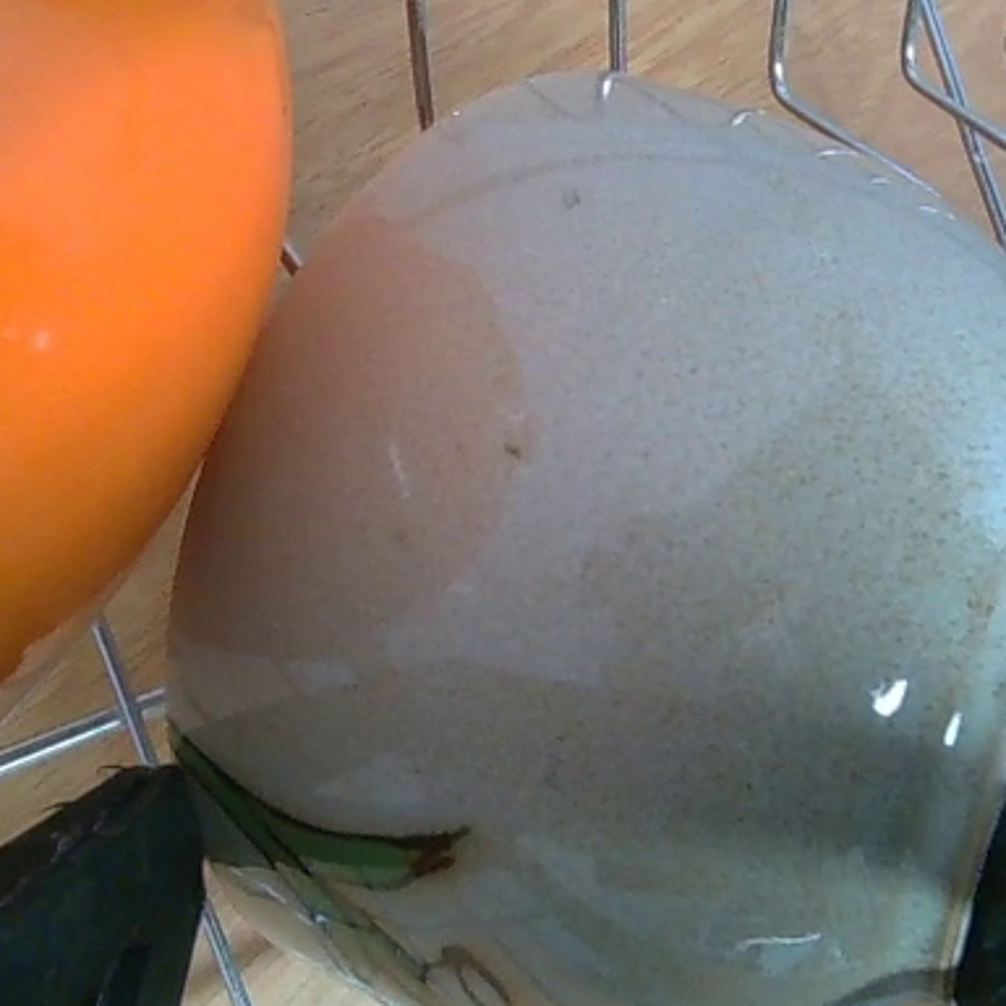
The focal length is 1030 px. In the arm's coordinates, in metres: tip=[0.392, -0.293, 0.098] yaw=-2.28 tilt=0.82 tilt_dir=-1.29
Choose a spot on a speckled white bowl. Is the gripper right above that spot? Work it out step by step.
Speckled white bowl: at (646, 555)
Where the gripper would land: (565, 830)
Offset right in the image ≈ -0.008 m (as if seen from straight overhead; perspective puts the point's pixel right of the landing spot)
Offset up in the image ≈ 0.023 m
Image right, in the arm's axes = (cos(yaw), sin(yaw)) = (cos(-2.28), sin(-2.28)) = (-0.651, -0.759)
Image up, in the arm's axes = (-sin(yaw), cos(yaw)) = (0.759, -0.651)
Move = offset right × image right + offset up × image up = -0.008 × (-0.651, -0.759) + 0.023 × (0.759, -0.651) = (0.023, -0.009) m
New position = tip + move = (0.392, -0.293) + (0.023, -0.009) = (0.415, -0.302) m
Length of the move = √(0.023² + (-0.009)²) = 0.025 m
Lined up (within 0.02 m)? 0.025 ≥ 0.02, so no
